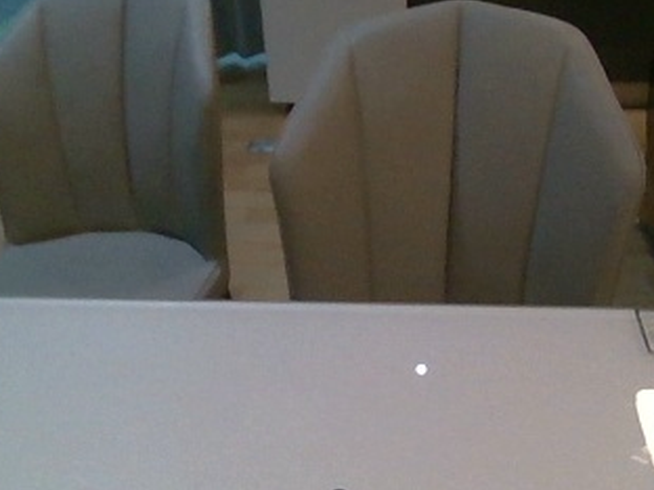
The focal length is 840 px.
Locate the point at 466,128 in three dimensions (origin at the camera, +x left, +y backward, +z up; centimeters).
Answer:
(-17.3, -104.3, 14.2)

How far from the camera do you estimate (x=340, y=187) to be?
104.5cm

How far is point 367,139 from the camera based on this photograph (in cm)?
104.9

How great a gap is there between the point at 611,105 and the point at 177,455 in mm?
659

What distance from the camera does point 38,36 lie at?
137.8 cm

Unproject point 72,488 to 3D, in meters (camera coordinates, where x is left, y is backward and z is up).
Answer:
(0.188, -0.612, -0.181)

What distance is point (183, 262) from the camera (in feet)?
4.846

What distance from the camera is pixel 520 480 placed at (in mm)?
598

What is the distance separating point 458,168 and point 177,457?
0.566 meters

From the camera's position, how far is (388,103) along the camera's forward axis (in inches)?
41.06

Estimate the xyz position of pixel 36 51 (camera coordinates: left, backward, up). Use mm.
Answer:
(457, -1382, 303)

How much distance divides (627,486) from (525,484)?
75mm

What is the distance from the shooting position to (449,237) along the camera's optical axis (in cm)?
108.5

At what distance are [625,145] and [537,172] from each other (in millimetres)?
110

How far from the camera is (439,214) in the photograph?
1072mm

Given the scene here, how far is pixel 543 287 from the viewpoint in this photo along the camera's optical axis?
1.047m
